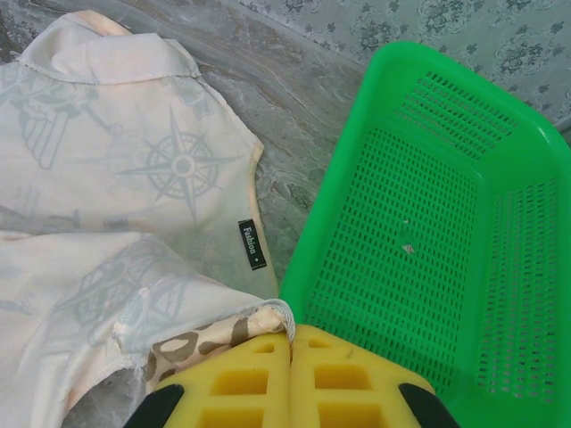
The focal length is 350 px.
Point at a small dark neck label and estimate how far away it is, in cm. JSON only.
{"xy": [252, 243], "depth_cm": 34.7}
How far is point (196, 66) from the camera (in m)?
0.403
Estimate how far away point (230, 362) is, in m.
0.073
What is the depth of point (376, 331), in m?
0.347
